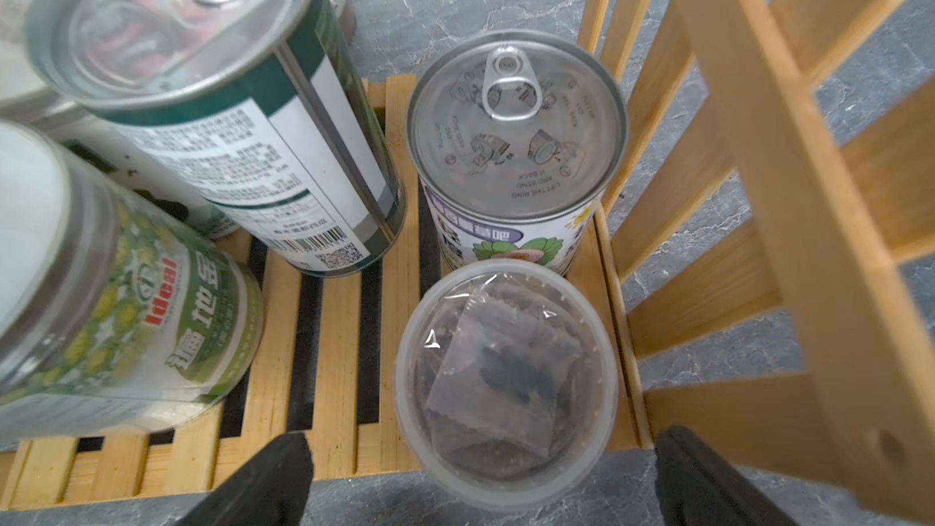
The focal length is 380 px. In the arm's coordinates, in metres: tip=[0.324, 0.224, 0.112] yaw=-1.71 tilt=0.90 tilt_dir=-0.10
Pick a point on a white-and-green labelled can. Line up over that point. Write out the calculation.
White-and-green labelled can: at (186, 31)
Spot straight below the gripper: (486, 458)
Gap right in the picture ≈ -0.083 m
Gap up in the picture ≈ 0.100 m
Picture right, in the arm's axes = (cos(yaw), sin(yaw)) = (cos(-1.71), sin(-1.71)) = (-0.139, -0.990)
Picture up, in the arm's axes = (-sin(yaw), cos(yaw)) = (0.990, -0.139)
Move = gap right * picture right + gap up * picture up = -0.083 * (-0.139, -0.990) + 0.100 * (0.990, -0.139) = (0.111, 0.068) m
Target = tip + move = (0.324, 0.224) + (0.111, 0.068) = (0.435, 0.292) m
Length of the move = sqrt(0.111^2 + 0.068^2) = 0.130 m
Lined up to begin with (within 0.02 m)? 0.130 >= 0.02, so no
